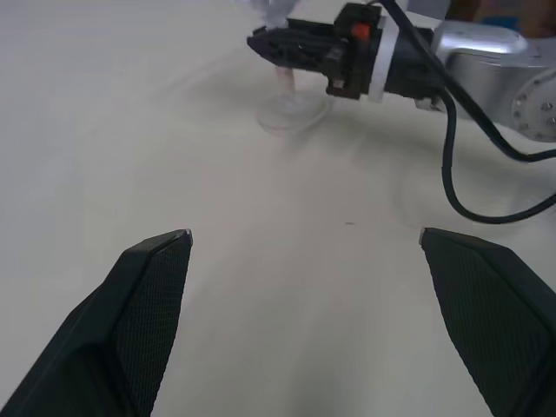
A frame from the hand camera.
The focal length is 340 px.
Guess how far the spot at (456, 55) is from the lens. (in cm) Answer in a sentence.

The depth is 22 centimeters.

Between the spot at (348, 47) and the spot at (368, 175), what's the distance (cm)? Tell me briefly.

About 10 centimeters, straight-line.

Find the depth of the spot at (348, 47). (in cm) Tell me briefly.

23 centimeters or so.

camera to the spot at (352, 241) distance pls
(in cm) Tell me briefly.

Around 23 centimeters.

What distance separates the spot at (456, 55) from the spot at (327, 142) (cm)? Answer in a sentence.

My estimate is 12 centimeters.

